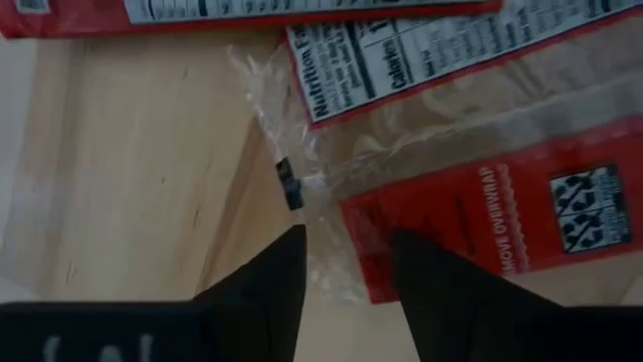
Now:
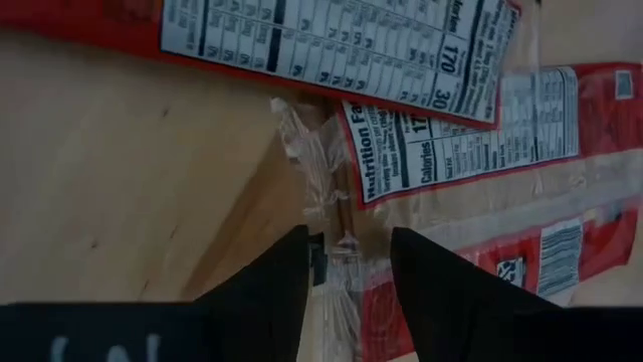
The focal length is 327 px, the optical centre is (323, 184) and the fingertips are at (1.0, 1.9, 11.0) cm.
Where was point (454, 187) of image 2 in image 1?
[444, 84]
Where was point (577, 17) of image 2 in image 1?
out of view
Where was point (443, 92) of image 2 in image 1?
out of view
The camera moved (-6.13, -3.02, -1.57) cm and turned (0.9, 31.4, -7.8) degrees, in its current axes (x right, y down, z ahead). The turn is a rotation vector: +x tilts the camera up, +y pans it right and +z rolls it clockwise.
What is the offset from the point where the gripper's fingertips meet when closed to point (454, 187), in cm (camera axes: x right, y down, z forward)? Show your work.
In image 1: (444, 84)
Lens distortion: small
With the camera's turn undone = (444, 84) rotated by (-0.9, -31.4, 7.8) degrees = (271, 99)
Parallax in x = 271 − 454 = -183 px
Pixels from centre = 271 − 323 = -52 px
Depth = (focal length × move right − pixels from centre × move ahead) ÷ parallax = (327 × (-6.13) − (-52) × (-1.57)) ÷ (-183) = (-2004.51 − 81.64) ÷ (-183) = -2086.15 ÷ (-183) = 11.4 cm
Right of the camera = (x − centre x) × depth ÷ focal length = (454 − 323) × 11.4 ÷ 327 = 4.6 cm
Down from the camera = (y − centre y) × depth ÷ focal length = (187 − 184) × 11.4 ÷ 327 = 0.1 cm
From the fingertips = (right, down, depth) − fingertips = (4.6, 0.1, 11.4) − (1.0, 1.9, 11.0) = (3.6, -1.8, 0.4) cm
Between the fingers? maybe
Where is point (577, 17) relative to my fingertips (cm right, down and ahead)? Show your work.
In image 1: out of view, so can't triangulate
Estimated depth ≈ 14.9 cm
Right of the camera ≈ 11.7 cm
Down from the camera ≈ -7.7 cm
From the fingertips = (right, down, depth) − fingertips = (11.7, -7.7, 14.9) − (1.0, 1.9, 11.0) = (10.7, -9.6, 3.9) cm
Between the fingers? no
